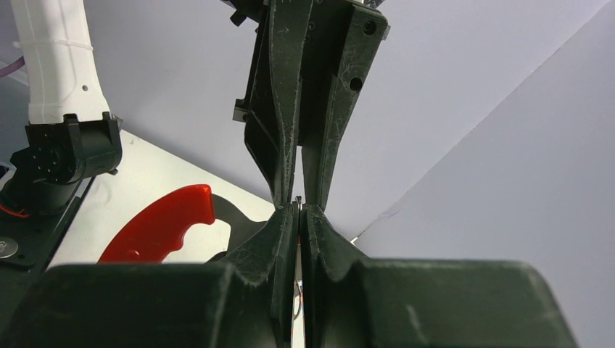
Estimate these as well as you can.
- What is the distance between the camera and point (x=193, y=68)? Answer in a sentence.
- The camera sees point (x=193, y=68) at a depth of 627 millimetres.
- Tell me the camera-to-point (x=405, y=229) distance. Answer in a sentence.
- The camera sees point (x=405, y=229) at a depth of 910 millimetres.
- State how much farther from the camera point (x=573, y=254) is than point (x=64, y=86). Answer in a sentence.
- The additional distance from the camera to point (x=573, y=254), beyond point (x=64, y=86), is 251 millimetres.
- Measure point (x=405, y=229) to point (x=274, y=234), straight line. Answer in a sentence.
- From point (x=405, y=229) to point (x=274, y=234) it is 873 millimetres.
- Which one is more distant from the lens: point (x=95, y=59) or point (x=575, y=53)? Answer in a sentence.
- As for point (x=95, y=59) and point (x=575, y=53), the farther away is point (x=575, y=53).
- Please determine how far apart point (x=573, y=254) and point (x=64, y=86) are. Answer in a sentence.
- In the real scene, point (x=573, y=254) and point (x=64, y=86) are separated by 844 millimetres, point to point.
